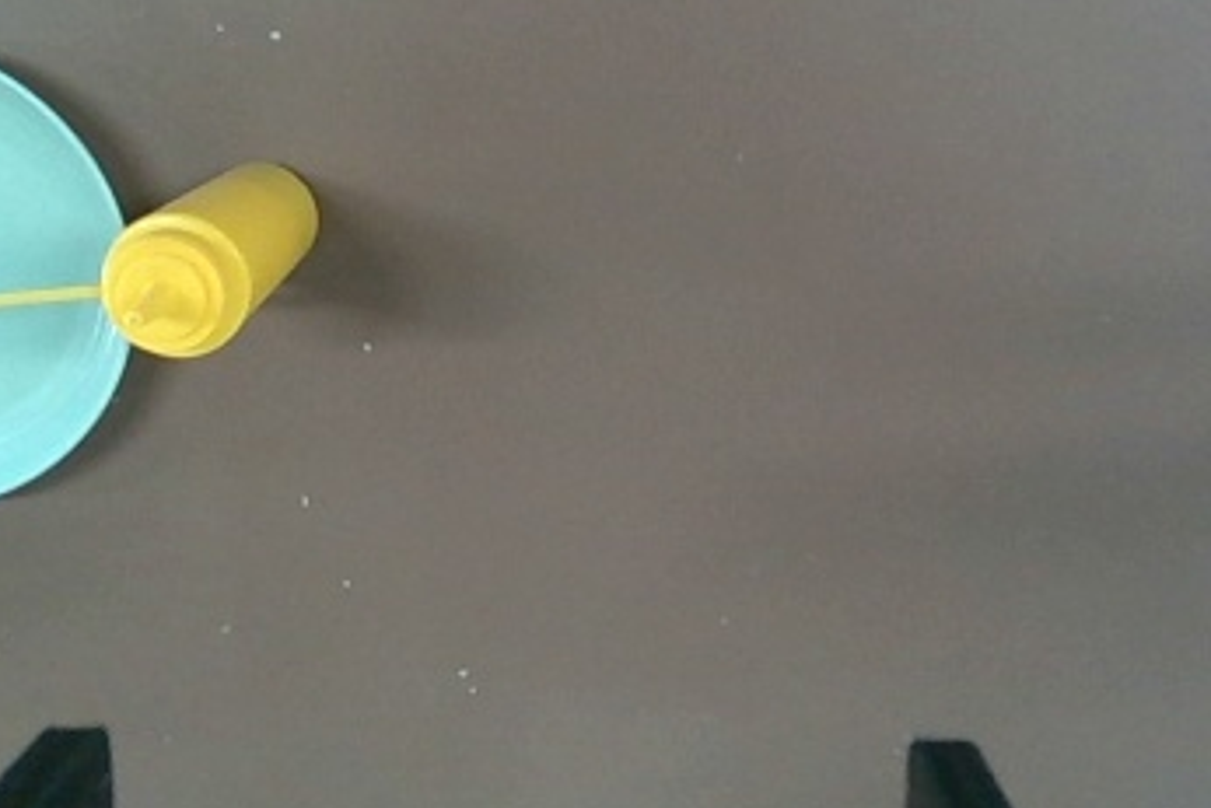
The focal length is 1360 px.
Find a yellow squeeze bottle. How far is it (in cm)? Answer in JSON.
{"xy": [194, 267], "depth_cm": 42.1}
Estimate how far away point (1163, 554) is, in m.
0.61
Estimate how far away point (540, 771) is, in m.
0.63
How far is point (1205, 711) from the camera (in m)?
0.63
